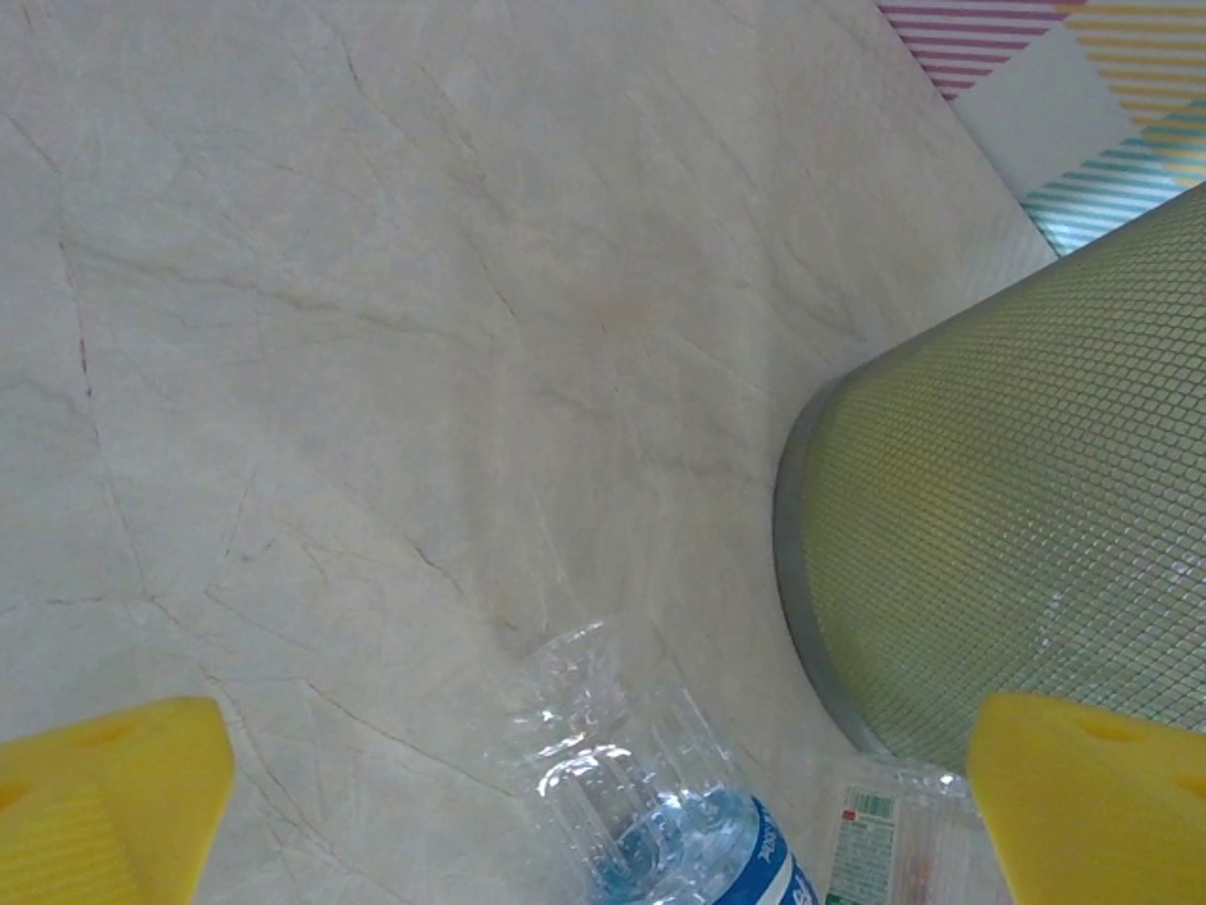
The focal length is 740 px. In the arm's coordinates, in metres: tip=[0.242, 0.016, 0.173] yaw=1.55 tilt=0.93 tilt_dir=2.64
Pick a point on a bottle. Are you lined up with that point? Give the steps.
Bottle: at (709, 843)
Going straight down, the gripper lands at: (318, 722)
Offset right in the image: about 0.098 m
Offset up in the image: about -0.033 m
Image right, in the arm's axes = (cos(yaw), sin(yaw)) = (cos(1.55), sin(1.55)) = (0.021, 1.000)
Image up, in the arm's axes = (-sin(yaw), cos(yaw)) = (-1.000, 0.021)
Move = offset right * image right + offset up * image up = 0.098 * (0.021, 1.000) + (-0.033) * (-1.000, 0.021) = (0.035, 0.097) m
Goal = tip + move = (0.242, 0.016) + (0.035, 0.097) = (0.277, 0.113) m
Distance to move = sqrt(0.035^2 + 0.097^2) = 0.103 m
Lined up (within 0.02 m)? 0.103 >= 0.02, so no
